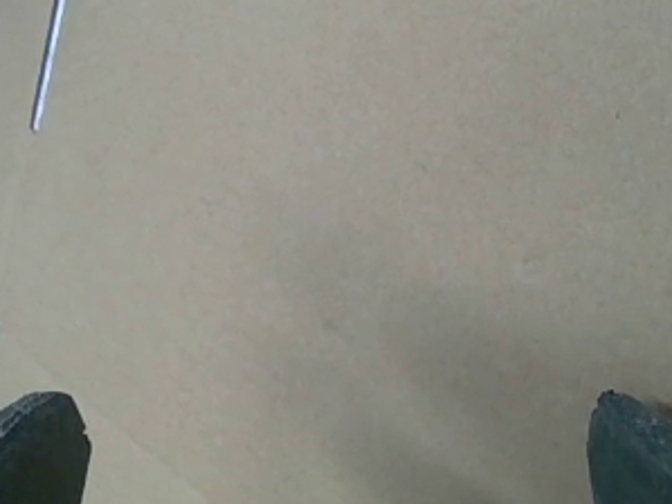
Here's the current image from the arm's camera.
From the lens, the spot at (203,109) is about 22.6 cm away.
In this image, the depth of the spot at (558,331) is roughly 16.0 cm.
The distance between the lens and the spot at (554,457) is 15.9 cm.
